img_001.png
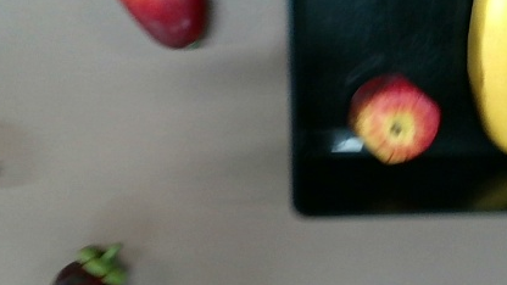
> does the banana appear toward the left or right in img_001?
right
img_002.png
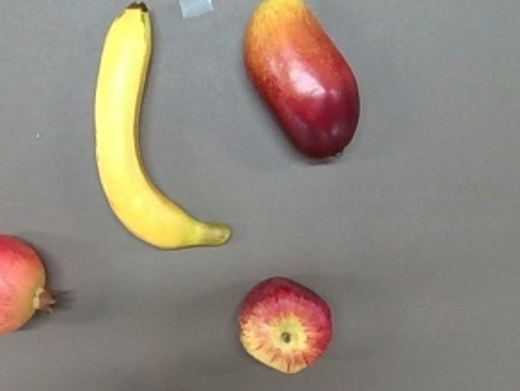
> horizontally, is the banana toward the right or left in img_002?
left
